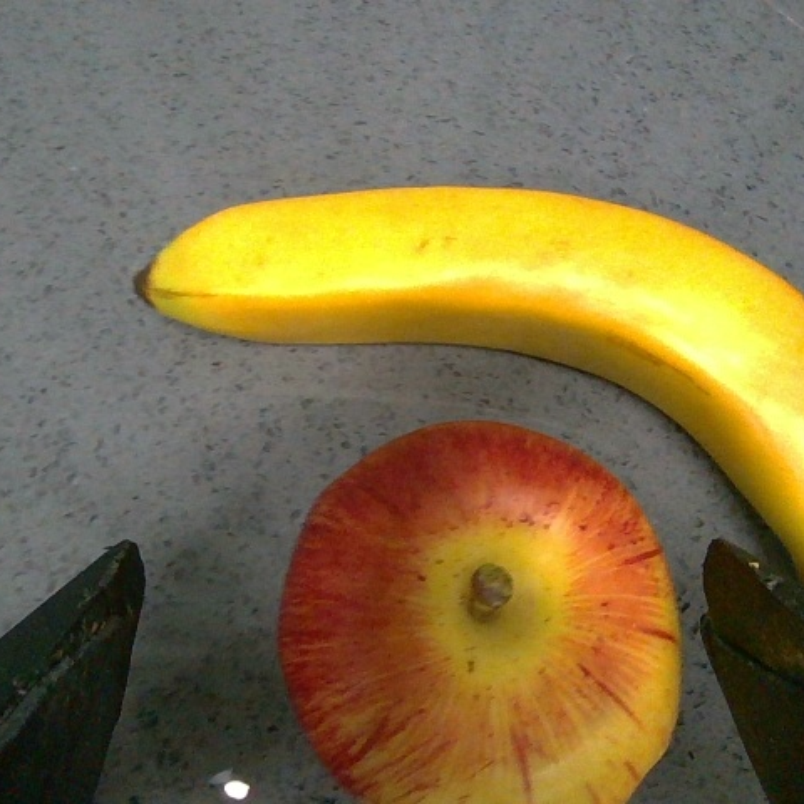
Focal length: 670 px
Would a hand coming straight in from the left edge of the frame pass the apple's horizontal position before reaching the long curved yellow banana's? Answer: yes
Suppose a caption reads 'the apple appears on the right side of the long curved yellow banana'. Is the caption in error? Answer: yes
